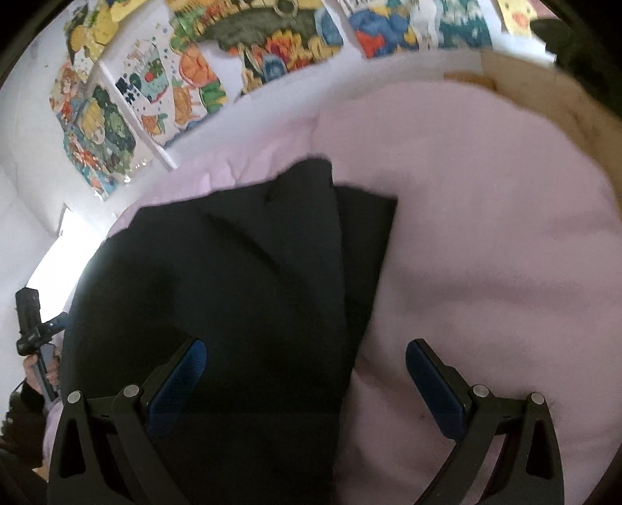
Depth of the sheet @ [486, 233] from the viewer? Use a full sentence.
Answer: The z-distance from the camera to the sheet @ [486, 233] is 8.6 cm.
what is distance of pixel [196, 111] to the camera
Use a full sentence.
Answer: From the lens, pixel [196, 111] is about 40.7 cm away.
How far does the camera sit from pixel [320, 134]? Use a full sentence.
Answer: The depth of pixel [320, 134] is 29.4 cm.
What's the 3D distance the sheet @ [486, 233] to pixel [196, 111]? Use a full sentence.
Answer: The sheet @ [486, 233] and pixel [196, 111] are 57.7 cm apart.
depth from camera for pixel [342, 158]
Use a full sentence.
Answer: From the viewpoint of this photo, pixel [342, 158] is 22.3 cm away.
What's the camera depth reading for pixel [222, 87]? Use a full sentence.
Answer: The z-distance from the camera to pixel [222, 87] is 36.6 cm.
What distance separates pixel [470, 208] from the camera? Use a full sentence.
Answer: Pixel [470, 208] has a depth from the camera of 9.6 cm.
